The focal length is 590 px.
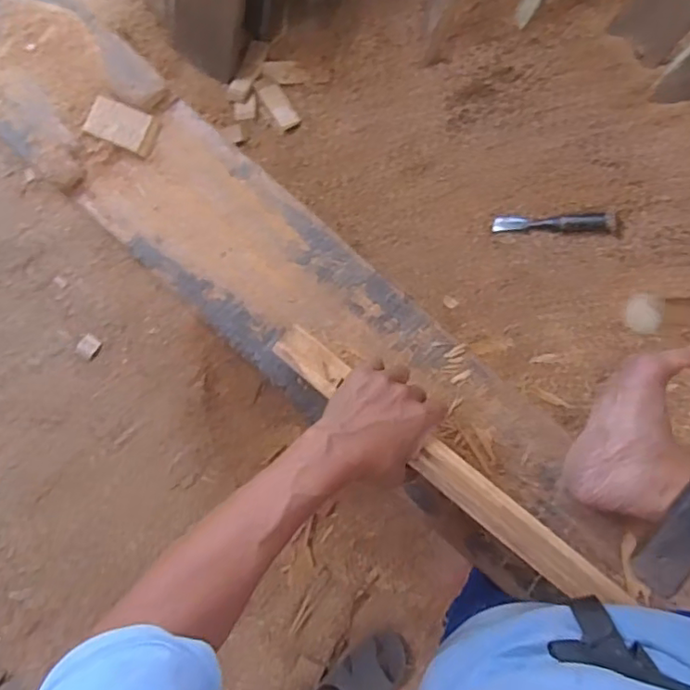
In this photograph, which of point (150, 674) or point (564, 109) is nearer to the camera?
point (150, 674)

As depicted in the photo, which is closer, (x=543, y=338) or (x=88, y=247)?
(x=543, y=338)

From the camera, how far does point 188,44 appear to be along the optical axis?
4.462 feet

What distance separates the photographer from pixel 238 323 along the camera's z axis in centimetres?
68.8

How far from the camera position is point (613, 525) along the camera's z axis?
64.8 centimetres

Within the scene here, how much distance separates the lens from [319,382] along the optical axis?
0.579 m

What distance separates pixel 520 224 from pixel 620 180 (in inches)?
7.58

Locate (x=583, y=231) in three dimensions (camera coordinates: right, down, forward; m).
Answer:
(0.447, -0.213, 1.077)

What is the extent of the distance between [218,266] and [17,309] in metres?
0.973

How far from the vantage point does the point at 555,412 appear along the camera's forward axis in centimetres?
104.1

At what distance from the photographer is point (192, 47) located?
4.450 feet

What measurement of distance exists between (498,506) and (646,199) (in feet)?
2.433

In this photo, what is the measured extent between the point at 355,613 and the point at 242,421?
0.478m

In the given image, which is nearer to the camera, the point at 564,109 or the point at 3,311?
the point at 564,109

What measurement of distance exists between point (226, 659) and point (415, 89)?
1243 millimetres

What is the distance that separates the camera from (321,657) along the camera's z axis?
128.8cm

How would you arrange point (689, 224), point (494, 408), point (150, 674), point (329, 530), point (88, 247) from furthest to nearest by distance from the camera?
point (88, 247) > point (329, 530) > point (689, 224) > point (494, 408) > point (150, 674)

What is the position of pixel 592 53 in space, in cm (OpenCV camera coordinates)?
(43.4, -51.2, 99.1)

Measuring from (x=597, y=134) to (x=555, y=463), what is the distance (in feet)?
2.242

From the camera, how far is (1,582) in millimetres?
1337

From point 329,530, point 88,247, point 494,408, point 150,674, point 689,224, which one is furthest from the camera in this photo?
point 88,247

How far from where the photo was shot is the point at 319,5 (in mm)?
1250

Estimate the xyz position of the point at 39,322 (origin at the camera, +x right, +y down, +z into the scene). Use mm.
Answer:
(-727, -57, 1432)
